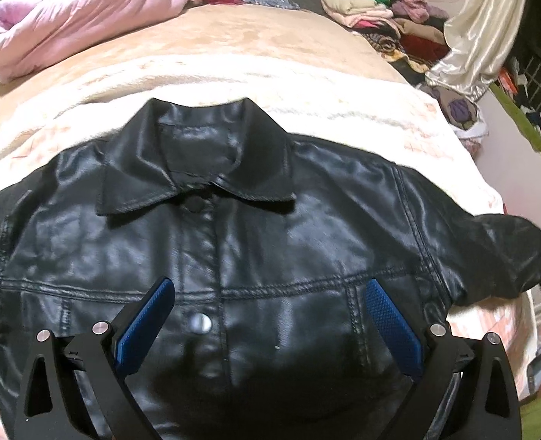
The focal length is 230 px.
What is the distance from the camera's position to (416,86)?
1108mm

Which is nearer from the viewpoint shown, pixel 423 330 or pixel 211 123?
pixel 423 330

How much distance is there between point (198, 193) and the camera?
0.193 meters

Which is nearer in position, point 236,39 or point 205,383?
point 205,383

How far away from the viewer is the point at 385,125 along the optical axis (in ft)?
1.132

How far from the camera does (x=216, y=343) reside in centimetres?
14.0

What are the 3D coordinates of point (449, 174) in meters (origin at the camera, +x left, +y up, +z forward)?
(-0.320, 0.078, 0.316)

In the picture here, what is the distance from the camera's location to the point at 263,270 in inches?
6.77

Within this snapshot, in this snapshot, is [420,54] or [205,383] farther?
[420,54]

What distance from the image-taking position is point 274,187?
19.4 cm

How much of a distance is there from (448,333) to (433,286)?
14.0 cm

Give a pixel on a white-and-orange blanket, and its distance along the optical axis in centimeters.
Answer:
(307, 100), 32.5 centimeters

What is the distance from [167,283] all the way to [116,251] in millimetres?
90

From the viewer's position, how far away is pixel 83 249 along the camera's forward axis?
0.146m

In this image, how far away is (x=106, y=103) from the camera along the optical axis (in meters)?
0.270

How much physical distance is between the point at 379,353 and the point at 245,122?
9.63 inches

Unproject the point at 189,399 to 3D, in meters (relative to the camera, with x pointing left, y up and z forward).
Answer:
(0.054, -0.121, 0.114)

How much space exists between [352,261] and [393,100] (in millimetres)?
441
